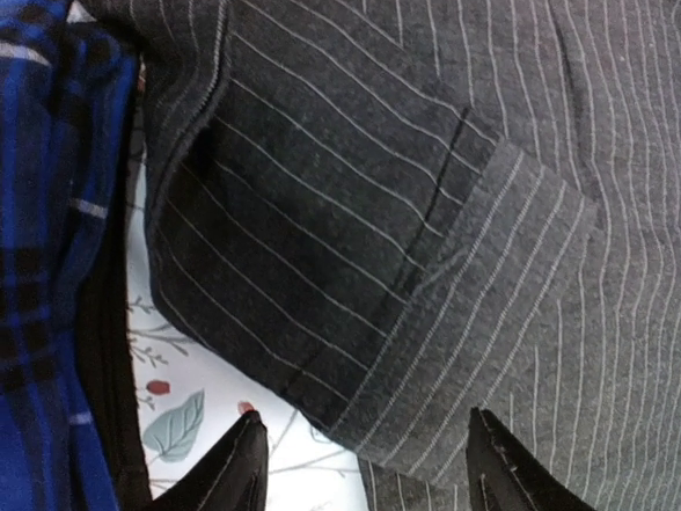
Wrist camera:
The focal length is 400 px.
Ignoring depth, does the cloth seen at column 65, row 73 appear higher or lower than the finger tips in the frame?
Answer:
higher
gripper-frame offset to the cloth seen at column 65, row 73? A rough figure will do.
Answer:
7 centimeters to the left / 9 centimeters up / 1 centimeter forward
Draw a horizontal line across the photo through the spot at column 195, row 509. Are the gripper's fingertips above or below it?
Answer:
above
